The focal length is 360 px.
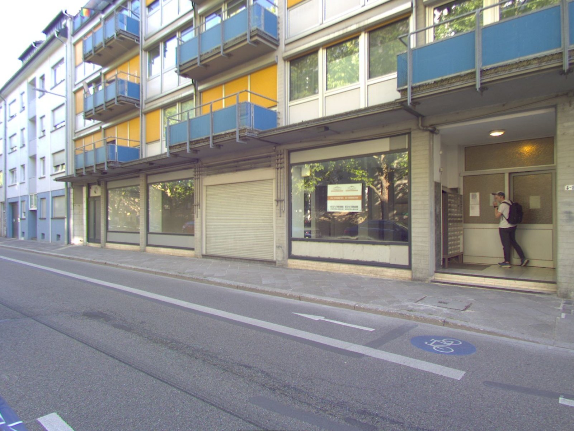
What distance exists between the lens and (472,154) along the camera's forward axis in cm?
967

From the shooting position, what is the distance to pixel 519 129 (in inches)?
328

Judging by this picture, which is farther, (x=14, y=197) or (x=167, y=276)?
(x=14, y=197)

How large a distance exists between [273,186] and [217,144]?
2054mm

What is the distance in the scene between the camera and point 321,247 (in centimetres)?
977

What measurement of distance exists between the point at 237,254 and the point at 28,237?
75.9ft

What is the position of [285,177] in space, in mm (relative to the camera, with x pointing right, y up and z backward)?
(-42, 1069, -10431)

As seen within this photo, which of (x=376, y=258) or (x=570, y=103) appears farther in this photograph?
(x=376, y=258)

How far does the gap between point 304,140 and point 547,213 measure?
6.12m

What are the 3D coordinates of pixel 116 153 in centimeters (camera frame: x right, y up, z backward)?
(-718, 255, -1473)

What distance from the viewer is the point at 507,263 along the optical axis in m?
8.77

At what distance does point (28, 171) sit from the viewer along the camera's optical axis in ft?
86.6

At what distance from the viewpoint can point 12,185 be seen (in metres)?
29.8

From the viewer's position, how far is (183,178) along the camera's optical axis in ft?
45.1

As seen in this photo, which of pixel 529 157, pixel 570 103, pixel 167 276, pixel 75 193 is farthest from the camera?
pixel 75 193

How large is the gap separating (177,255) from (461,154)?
1036 cm

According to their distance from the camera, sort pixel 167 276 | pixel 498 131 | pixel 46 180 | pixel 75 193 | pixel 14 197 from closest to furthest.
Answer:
1. pixel 498 131
2. pixel 167 276
3. pixel 75 193
4. pixel 46 180
5. pixel 14 197

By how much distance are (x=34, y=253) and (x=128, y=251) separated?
585 cm

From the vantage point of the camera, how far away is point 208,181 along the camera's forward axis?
12.8 metres

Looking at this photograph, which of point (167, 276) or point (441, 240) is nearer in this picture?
point (441, 240)

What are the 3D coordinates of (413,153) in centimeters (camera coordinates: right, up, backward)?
(281, 134, -814)

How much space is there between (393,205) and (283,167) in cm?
786

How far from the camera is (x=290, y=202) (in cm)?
1043
